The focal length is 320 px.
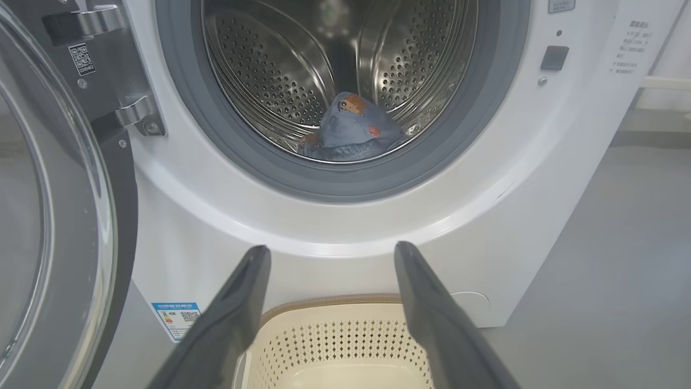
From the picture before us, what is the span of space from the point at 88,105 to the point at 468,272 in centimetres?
46.6

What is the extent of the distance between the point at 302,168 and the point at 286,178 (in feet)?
0.101

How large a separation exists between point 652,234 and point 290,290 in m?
0.860

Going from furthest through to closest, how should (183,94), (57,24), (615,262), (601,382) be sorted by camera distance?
(615,262)
(601,382)
(183,94)
(57,24)

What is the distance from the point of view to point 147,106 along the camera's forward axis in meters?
0.307

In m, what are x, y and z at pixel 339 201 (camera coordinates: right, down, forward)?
(-0.008, 0.010, 0.398)

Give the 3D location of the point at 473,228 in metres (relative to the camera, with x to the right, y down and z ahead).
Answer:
(0.162, 0.043, 0.400)

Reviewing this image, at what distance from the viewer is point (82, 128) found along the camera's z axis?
0.735 ft

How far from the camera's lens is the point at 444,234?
0.406 m

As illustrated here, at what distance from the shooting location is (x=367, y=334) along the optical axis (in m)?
0.482

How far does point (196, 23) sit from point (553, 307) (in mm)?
705

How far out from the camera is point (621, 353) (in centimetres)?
50.0

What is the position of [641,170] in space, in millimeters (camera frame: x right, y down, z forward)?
(936, -75, 981)

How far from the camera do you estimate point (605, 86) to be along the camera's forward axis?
0.300m

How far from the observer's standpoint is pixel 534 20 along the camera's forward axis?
280mm

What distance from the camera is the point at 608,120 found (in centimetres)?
32.1

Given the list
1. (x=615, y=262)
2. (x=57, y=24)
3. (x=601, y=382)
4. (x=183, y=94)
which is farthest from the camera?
(x=615, y=262)

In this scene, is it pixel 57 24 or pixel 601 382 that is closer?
pixel 57 24

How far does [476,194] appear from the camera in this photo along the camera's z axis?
38.9 cm

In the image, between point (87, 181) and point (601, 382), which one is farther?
point (601, 382)

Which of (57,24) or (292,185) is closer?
(57,24)

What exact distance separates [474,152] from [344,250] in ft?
0.666

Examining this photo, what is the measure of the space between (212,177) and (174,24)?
16.2 cm
